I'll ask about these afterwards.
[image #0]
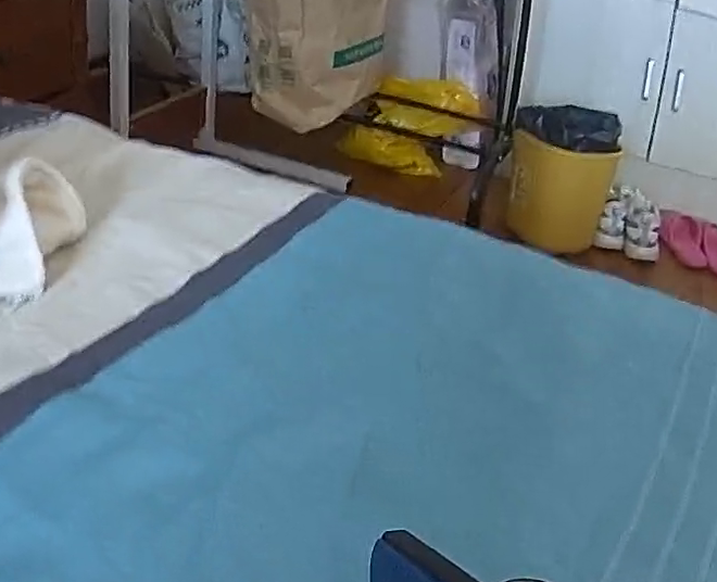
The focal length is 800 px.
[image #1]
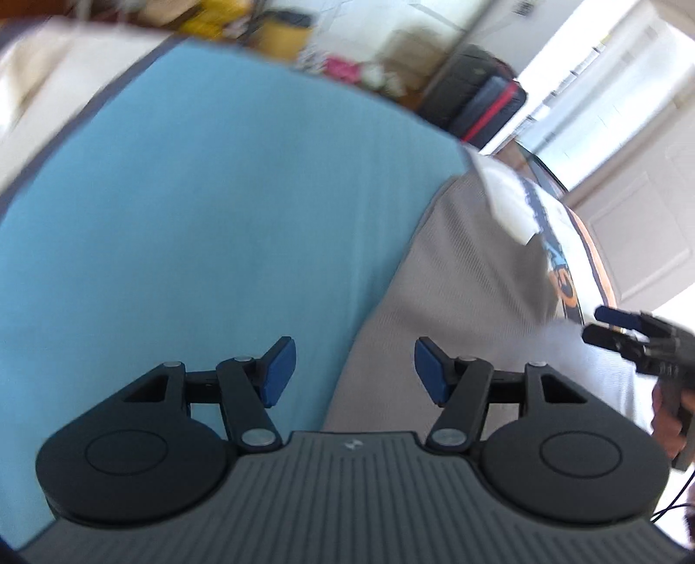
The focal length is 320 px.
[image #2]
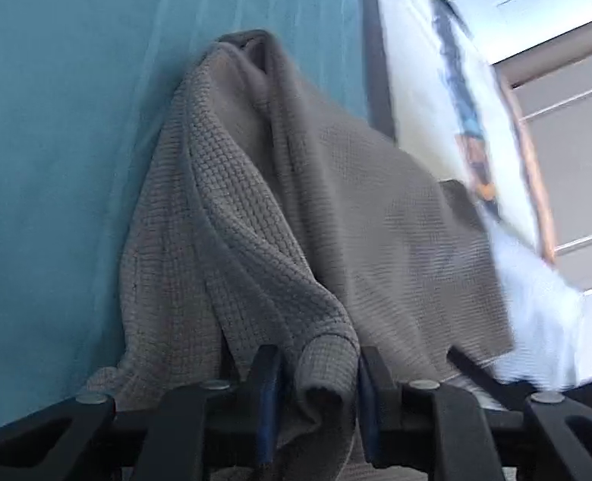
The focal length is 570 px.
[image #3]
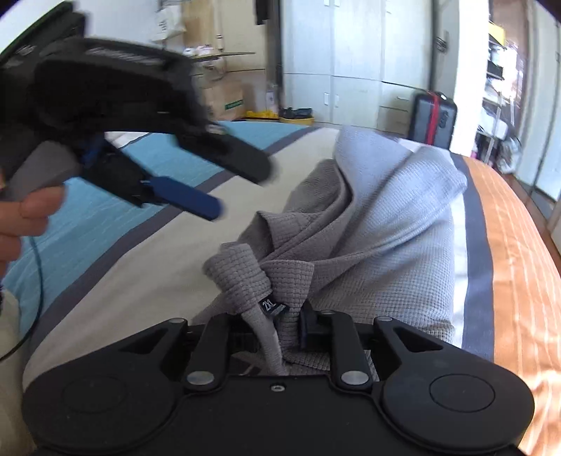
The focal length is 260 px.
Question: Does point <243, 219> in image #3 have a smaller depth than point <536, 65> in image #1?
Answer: Yep

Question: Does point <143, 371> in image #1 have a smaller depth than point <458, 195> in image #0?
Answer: Yep

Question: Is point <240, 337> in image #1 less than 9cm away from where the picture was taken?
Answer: Nope

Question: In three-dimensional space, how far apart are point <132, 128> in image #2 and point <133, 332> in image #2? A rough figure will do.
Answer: Roughly 9cm

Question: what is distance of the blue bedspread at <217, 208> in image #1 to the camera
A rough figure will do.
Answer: Roughly 24cm

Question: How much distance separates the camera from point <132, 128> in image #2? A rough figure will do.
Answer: Roughly 21cm

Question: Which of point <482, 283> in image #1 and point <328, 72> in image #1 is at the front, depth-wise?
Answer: Point <482, 283> in image #1

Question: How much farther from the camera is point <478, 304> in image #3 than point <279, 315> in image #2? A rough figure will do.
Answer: 3cm

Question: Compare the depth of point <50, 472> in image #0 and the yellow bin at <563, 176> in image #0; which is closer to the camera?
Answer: Point <50, 472> in image #0

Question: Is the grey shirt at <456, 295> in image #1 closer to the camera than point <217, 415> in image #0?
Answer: Yep

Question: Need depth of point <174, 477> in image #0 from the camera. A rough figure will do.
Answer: Roughly 39cm

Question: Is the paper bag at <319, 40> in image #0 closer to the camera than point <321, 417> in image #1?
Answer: Nope

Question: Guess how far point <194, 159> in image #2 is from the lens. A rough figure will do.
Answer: Roughly 17cm

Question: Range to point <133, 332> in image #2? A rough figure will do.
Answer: Roughly 15cm

